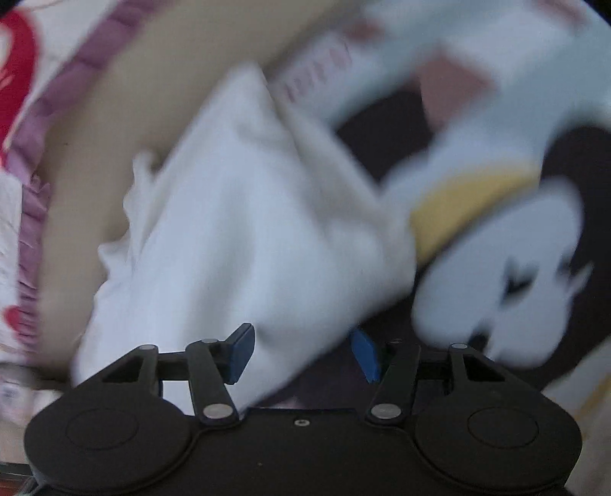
What's the depth to point <441, 246>? Roughly is fine. 14 centimetres from the camera.
Quick one: depth of point <386, 119>? Roughly is fine. Somewhere near 18 centimetres.
need distance point <482, 185> to point <386, 119>
Roughly is fine. Looks like 8 centimetres.
